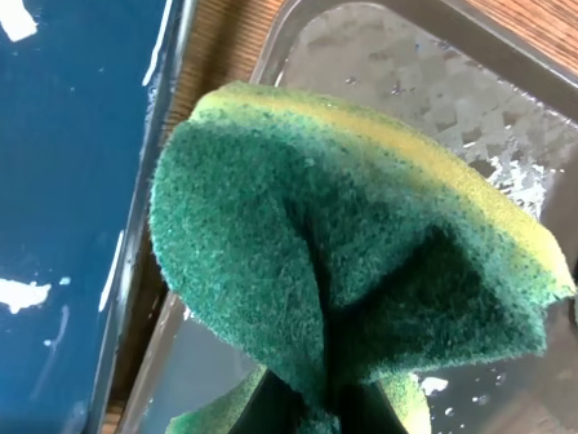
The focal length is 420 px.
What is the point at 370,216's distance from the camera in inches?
2.82

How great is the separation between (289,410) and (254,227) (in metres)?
0.031

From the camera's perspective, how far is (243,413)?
2.54 inches

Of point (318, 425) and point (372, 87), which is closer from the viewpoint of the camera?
point (318, 425)

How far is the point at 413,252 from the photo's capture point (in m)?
0.071

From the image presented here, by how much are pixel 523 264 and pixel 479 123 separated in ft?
0.535

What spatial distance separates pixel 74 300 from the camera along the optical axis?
0.200 m

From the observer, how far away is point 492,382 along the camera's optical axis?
0.279m

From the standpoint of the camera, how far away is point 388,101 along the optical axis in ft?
0.637

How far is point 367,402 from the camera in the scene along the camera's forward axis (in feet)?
0.214

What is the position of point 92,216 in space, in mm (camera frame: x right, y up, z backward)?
(-85, 0, -188)

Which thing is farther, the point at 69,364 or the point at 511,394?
the point at 511,394

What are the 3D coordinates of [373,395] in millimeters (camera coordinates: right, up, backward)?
(14, -29, -68)

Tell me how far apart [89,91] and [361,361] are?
0.154 meters

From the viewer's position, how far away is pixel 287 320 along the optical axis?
0.240 ft

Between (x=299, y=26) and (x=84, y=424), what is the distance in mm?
221

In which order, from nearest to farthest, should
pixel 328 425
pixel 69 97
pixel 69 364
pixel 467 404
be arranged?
pixel 328 425 < pixel 69 97 < pixel 69 364 < pixel 467 404

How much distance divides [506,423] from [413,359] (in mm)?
296

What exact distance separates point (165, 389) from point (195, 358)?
24 millimetres

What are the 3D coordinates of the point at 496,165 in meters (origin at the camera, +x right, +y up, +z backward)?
(0.112, 0.028, -0.217)

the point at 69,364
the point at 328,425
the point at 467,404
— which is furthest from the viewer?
the point at 467,404

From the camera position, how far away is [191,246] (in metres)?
0.078

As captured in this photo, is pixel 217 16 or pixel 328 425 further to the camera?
pixel 217 16
